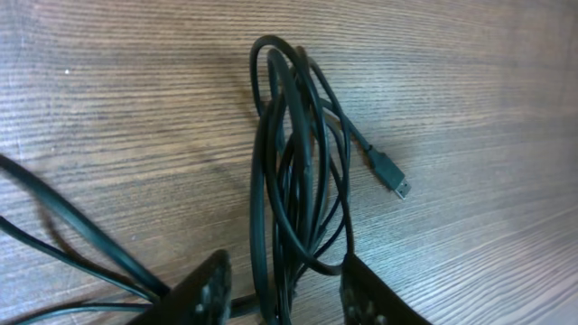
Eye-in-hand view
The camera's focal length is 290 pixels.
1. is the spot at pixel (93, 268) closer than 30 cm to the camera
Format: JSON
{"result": true}
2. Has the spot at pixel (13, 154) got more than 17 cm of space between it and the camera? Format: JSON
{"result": false}
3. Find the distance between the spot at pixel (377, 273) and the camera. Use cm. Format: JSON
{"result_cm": 22}
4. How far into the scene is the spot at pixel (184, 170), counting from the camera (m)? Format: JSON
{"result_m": 0.15}
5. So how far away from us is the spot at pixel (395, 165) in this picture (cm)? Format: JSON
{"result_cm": 21}
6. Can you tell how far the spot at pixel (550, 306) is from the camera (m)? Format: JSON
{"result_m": 0.38}
